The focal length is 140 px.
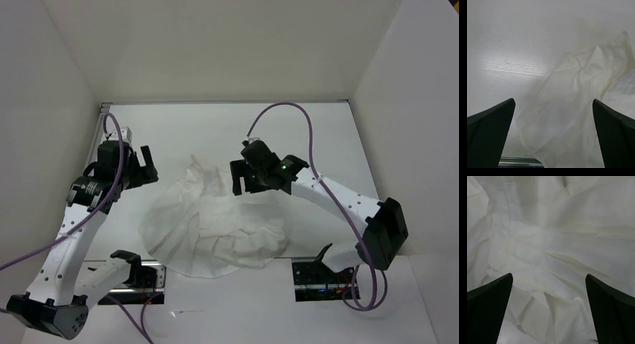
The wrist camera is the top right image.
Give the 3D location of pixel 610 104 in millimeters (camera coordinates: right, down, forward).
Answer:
(171, 58, 383)

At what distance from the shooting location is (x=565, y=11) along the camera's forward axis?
36.2 cm

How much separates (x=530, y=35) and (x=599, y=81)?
222 mm

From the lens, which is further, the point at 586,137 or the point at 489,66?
the point at 586,137

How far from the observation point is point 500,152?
116 mm

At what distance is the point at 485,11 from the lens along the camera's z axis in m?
0.34

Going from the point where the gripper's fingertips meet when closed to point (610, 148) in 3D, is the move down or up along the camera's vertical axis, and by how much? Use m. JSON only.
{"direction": "down", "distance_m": 0.028}

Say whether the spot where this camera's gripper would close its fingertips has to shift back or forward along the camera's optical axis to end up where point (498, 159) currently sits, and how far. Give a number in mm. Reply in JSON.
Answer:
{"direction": "back", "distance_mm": 35}

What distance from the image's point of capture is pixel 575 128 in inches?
14.80

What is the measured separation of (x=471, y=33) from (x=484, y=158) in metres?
0.34

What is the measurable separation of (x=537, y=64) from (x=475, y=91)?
0.551 ft

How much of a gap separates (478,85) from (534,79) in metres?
0.14

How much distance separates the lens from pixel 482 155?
0.09 metres

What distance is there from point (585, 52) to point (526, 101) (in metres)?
0.21

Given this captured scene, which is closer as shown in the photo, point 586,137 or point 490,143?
point 490,143

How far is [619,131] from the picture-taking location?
0.08 metres

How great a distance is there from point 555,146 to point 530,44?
27.9 cm

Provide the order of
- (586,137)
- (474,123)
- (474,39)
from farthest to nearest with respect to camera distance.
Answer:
(586,137), (474,39), (474,123)

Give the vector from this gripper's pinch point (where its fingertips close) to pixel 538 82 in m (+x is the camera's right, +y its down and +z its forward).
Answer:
(-0.035, -0.023, 0.211)

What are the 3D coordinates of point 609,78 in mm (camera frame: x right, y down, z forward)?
(165, -16, 379)

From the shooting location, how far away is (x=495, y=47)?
34.7 cm

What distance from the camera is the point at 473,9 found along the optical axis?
0.34 meters

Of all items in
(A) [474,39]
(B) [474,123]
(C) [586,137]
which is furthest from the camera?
(C) [586,137]

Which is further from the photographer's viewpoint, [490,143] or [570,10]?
[570,10]

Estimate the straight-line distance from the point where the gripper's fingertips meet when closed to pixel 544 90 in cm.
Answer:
21.4

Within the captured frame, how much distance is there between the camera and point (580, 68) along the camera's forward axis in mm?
370

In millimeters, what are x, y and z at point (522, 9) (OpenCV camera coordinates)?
(-73, -188, 350)
